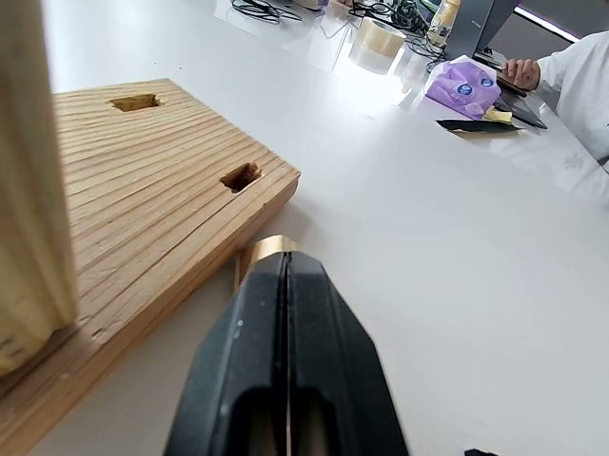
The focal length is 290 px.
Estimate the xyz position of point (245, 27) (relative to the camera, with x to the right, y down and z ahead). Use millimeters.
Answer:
(-92, -363, 482)

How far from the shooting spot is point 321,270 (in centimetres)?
7.8

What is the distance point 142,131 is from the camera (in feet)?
0.544

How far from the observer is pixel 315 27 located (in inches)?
24.21

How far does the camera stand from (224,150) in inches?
7.17

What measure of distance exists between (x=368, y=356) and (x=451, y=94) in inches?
25.01

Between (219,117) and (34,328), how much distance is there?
17.5cm

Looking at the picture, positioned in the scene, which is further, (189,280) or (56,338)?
(189,280)

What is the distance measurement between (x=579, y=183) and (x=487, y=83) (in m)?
0.230

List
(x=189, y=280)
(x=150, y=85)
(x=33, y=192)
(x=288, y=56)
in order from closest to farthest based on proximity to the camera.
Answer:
(x=33, y=192)
(x=189, y=280)
(x=150, y=85)
(x=288, y=56)

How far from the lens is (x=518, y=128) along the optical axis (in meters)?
0.553

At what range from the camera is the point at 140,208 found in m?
0.126

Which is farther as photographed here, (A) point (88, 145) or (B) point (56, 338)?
(A) point (88, 145)

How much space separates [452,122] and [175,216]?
18.80 inches

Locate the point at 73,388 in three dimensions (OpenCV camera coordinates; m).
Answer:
(-0.068, 0.043, 0.086)

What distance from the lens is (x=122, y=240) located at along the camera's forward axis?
4.41 inches

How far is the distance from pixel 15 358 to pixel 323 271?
0.277 feet

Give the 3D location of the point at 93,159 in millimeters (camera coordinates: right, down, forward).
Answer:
(-98, -41, 137)

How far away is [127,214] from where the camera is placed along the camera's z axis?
0.398ft

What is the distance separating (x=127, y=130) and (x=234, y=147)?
0.060 metres

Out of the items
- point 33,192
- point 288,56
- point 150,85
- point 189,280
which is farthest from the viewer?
point 288,56

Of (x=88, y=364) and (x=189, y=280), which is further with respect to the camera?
(x=189, y=280)

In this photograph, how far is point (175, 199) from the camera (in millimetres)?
138
